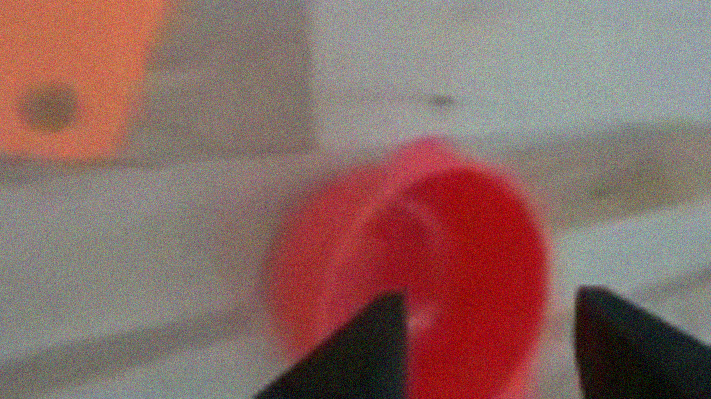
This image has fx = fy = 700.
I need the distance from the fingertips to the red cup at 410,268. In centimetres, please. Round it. 11 cm
